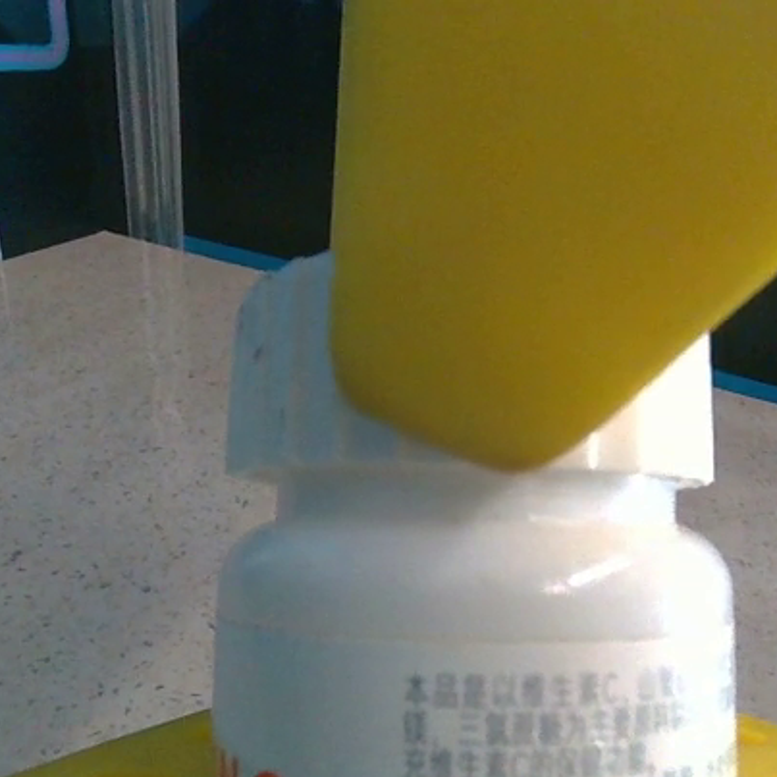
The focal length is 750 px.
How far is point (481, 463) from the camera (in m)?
0.054
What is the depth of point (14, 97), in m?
0.580
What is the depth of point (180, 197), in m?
0.735
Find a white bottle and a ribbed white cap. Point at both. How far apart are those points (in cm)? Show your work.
White bottle: at (479, 727), depth: about 5.1 cm
Ribbed white cap: at (290, 415), depth: about 5.8 cm
Gap across the image: about 2.6 cm
Depth gap = 5.8 - 5.1 = 0.7 cm
Total distance = sqrt(gap across the image^2 + depth gap^2) = sqrt(2.6^2 + 0.7^2) = 2.7 cm
